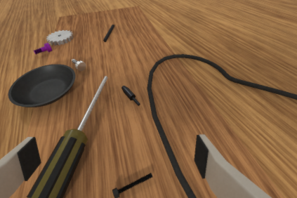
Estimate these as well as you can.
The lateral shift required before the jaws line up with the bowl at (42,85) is 11 centimeters left.
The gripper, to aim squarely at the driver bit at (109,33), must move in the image up.
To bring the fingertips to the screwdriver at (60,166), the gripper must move 4 centimeters left, 2 centimeters down and 1 centimeter forward.
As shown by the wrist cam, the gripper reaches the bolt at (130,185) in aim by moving down.
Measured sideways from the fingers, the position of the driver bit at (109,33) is 4 centimeters left.
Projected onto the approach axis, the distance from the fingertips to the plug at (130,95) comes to 9 centimeters.
